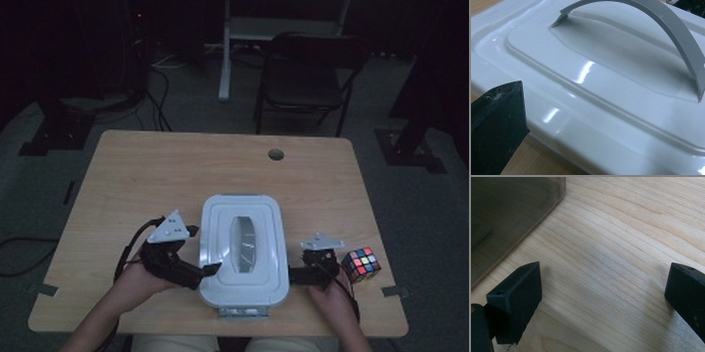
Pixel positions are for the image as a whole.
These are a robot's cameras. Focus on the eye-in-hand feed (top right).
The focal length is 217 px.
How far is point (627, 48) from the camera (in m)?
0.176
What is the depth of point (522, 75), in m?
0.152
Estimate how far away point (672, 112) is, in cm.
14.2
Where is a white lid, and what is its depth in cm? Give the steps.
Pixel: (601, 80)
Opposite edges: (590, 172), (661, 2)
Span in pixels = sqrt((661 - 590)^2 + (172 - 2)^2) = 184 px
Actual span ≈ 11.9 cm
Depth = focal length * actual span / span in pixels = 217 * 11.9 / 184 = 14.0 cm
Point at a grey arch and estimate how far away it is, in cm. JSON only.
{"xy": [661, 17], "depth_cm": 13.6}
